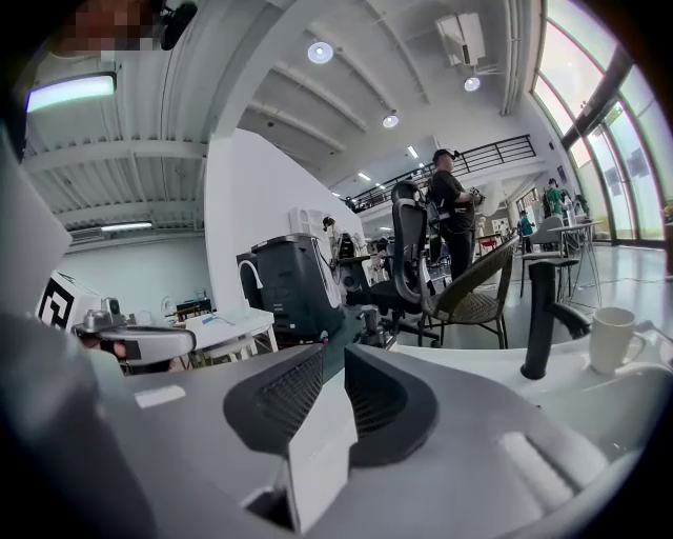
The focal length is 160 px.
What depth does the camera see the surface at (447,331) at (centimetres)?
107.7 cm
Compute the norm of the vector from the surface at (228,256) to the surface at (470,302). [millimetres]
1749 mm
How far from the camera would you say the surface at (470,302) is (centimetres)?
60.7 cm
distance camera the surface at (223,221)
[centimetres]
128.1 cm
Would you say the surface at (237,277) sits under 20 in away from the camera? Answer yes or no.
no
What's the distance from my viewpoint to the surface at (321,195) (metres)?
3.594 m
